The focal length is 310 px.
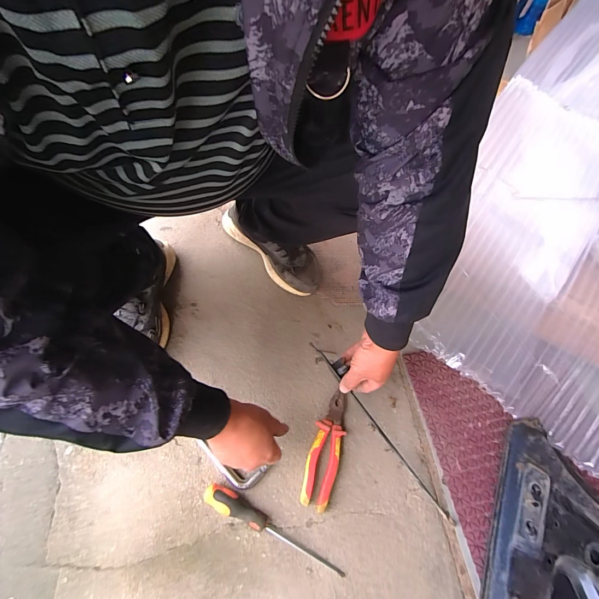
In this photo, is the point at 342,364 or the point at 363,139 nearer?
the point at 363,139

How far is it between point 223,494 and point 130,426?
29.4 cm

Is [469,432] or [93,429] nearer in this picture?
[93,429]

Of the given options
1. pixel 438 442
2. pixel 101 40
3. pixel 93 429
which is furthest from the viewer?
pixel 438 442

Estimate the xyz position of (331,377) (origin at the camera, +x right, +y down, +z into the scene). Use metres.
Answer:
(0.068, 0.165, 0.657)

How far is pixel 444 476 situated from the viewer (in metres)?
0.585

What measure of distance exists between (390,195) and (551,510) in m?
0.538

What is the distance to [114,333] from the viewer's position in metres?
0.284

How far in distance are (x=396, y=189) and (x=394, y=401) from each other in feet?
1.572

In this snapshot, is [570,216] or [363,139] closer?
[363,139]

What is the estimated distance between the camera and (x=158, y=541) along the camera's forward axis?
49.7cm

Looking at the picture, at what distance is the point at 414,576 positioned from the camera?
514mm

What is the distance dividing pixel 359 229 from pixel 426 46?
0.189 m

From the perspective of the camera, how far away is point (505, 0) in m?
0.207

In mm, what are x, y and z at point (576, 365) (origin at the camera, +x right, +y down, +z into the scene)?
(509, 121, 572)

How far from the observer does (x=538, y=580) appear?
1.408 feet

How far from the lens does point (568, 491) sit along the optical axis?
498mm

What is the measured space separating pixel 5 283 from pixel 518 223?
0.823 metres

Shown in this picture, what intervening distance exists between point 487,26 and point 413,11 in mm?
59

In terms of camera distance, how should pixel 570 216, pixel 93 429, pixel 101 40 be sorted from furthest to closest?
pixel 570 216 > pixel 93 429 > pixel 101 40

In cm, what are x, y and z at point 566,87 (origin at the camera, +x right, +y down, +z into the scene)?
(84.3, -66.8, 98.2)

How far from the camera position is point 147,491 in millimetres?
529

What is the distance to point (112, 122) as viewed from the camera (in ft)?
0.650
